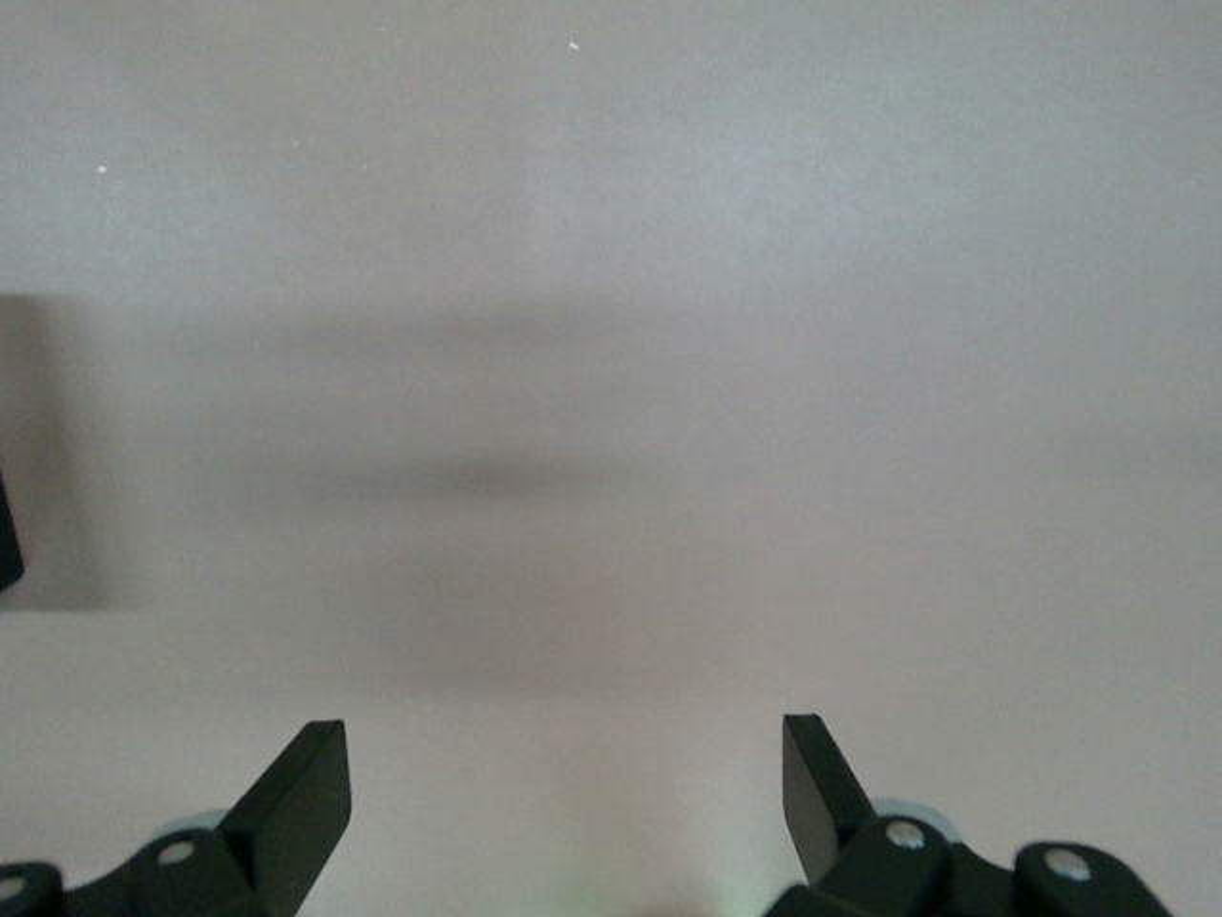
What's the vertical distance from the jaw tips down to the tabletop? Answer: 39.0 cm
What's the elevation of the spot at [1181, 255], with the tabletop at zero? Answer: 0.0 cm
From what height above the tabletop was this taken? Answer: 52.9 cm
